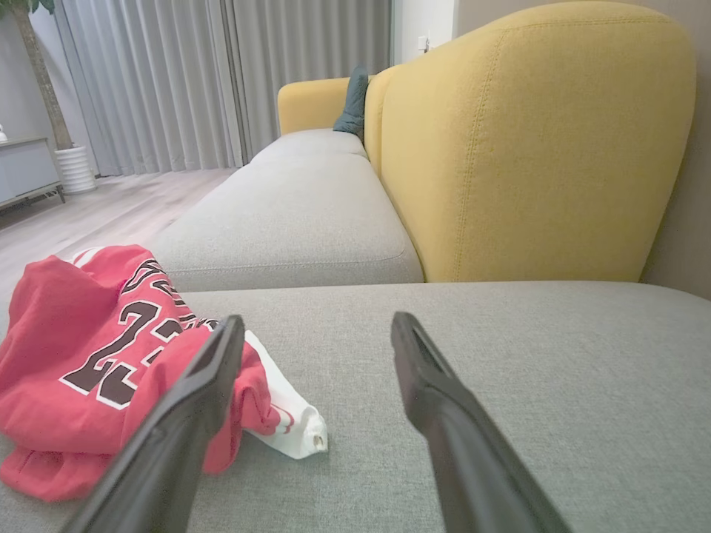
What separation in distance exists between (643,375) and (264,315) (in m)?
0.337

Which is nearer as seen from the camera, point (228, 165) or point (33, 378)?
point (33, 378)

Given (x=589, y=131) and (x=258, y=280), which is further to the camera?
(x=258, y=280)

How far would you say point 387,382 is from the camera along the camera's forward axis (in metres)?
0.284

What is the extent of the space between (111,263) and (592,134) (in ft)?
1.891

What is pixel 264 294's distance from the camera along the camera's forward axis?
45.2 cm

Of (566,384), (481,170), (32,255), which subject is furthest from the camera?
(32,255)

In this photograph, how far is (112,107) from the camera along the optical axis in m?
3.356

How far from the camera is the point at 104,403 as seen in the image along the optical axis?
0.194 metres

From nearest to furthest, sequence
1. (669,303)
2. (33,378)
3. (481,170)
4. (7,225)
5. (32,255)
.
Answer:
(33,378) < (669,303) < (481,170) < (32,255) < (7,225)

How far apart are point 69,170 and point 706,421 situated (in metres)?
3.716

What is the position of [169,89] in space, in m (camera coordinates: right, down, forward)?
(-1.737, -1.668, 3.344)

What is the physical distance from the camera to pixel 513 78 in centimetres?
48.3

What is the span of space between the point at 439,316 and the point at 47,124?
12.723 ft

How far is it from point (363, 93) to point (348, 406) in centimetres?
227.6

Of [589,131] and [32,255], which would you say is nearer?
[589,131]

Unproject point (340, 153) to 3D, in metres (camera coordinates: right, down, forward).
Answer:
(-0.069, -0.480, 1.601)

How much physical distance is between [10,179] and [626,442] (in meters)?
3.176

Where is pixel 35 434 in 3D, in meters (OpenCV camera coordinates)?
(-0.195, 0.102, 0.190)

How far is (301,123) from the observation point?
2.724 m

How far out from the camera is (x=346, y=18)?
3276 millimetres

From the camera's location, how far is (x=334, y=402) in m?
0.264

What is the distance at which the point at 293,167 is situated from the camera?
1.267m
